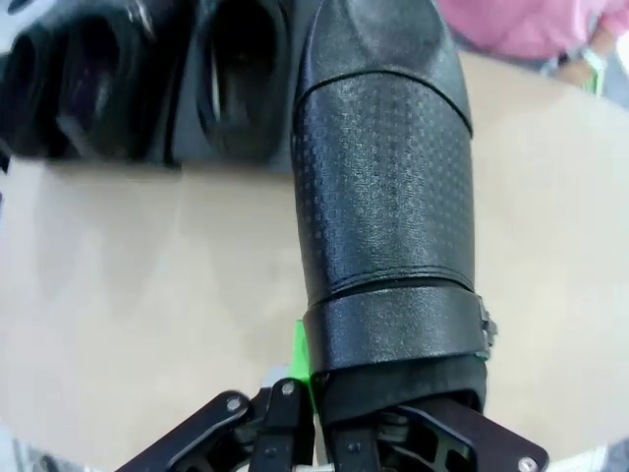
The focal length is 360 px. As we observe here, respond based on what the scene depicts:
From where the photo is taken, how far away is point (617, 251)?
0.42 metres

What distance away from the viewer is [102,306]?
35.7 centimetres

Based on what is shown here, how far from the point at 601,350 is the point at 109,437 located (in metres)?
0.69

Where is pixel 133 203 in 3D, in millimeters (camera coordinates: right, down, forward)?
(-211, -46, 376)

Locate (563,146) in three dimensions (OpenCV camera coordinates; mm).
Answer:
(375, -145, 435)

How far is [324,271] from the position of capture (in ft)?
0.35

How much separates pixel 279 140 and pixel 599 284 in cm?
49.2

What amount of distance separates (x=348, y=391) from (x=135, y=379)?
0.35m

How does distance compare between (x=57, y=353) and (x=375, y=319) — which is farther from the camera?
(x=57, y=353)

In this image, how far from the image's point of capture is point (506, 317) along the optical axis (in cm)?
39.3

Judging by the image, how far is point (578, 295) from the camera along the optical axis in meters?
0.41

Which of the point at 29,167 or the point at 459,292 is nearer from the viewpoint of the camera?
the point at 459,292

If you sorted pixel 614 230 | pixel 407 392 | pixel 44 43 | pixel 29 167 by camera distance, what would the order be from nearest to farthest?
pixel 407 392
pixel 44 43
pixel 29 167
pixel 614 230

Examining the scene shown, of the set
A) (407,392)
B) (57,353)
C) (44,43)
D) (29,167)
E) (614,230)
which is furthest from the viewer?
(614,230)

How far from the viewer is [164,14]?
0.26 meters

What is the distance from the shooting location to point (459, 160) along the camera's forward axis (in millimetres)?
113

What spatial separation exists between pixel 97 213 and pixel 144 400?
0.737 feet

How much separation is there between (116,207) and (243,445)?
0.36 meters

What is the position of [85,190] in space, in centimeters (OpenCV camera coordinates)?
(-28.3, -6.4, 37.3)

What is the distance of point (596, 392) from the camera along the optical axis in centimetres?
38.9

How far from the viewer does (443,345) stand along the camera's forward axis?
0.09m

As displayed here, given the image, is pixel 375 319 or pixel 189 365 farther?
pixel 189 365

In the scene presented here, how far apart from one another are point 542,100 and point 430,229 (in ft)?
1.67
